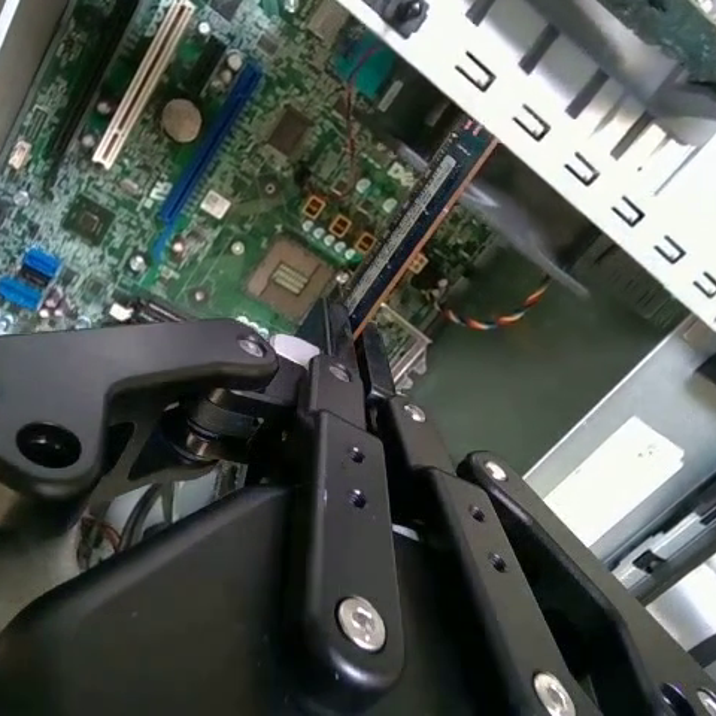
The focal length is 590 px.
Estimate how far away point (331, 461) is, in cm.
8.8
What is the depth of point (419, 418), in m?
0.124
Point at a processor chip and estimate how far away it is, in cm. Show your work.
Location: (290, 279)
Endpoints: (272, 306), (309, 250)
Apparent size = sqrt((309 - 272)^2 + (306 - 250)^2) = 67 px
Actual size ≈ 4.1 cm
Depth = focal length * actual size / apparent size = 590 * 4.1 / 67 = 36.1 cm
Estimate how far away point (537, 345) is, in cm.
28.4
